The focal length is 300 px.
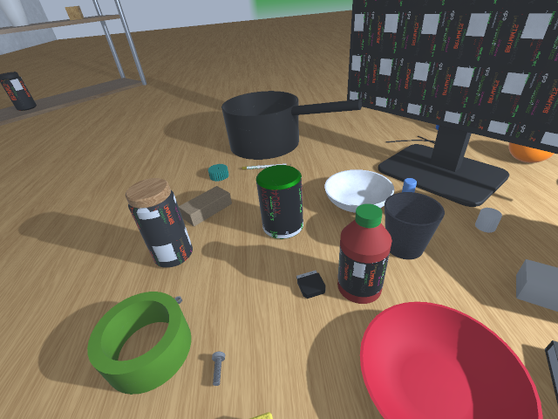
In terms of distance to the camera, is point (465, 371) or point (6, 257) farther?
point (6, 257)

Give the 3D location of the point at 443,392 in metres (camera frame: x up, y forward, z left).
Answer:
(-0.189, 0.309, -0.170)

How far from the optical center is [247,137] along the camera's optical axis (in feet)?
2.407

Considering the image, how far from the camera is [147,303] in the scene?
38.1cm

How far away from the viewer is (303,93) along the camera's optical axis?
1.190 metres

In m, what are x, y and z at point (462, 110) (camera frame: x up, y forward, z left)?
(0.185, 0.557, -0.343)

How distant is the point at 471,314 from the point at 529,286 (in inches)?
3.13

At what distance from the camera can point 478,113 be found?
0.540 metres

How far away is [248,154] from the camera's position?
2.503 ft

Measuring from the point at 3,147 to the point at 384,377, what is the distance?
4.190 ft

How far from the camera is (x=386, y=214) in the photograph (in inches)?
17.20

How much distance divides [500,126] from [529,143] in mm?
52

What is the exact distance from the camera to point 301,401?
1.035ft

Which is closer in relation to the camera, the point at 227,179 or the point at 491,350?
the point at 491,350

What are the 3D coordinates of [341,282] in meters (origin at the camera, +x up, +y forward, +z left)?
(-0.100, 0.407, -0.085)

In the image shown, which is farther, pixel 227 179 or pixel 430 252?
pixel 227 179

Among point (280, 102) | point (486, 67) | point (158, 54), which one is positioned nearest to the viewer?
point (486, 67)

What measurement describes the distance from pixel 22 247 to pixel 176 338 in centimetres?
43.2

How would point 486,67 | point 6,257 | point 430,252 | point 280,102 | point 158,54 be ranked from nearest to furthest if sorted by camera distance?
point 430,252, point 486,67, point 6,257, point 280,102, point 158,54

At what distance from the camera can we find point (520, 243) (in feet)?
1.540

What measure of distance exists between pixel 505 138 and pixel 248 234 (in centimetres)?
48.4

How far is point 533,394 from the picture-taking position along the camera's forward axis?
0.896ft

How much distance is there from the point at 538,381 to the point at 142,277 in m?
0.522
